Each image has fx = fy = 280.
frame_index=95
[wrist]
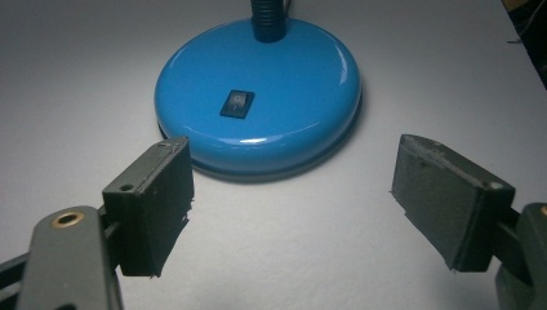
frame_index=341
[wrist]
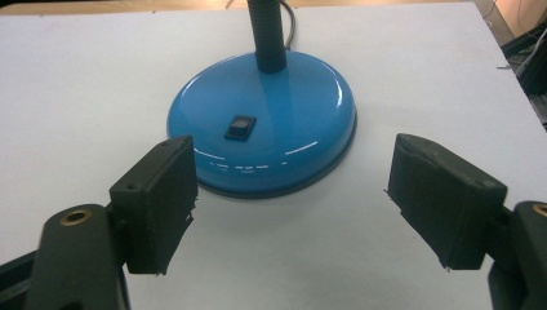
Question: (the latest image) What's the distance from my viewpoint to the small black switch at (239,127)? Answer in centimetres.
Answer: 18.1cm.

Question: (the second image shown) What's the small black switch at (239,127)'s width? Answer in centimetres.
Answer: 1.4cm.

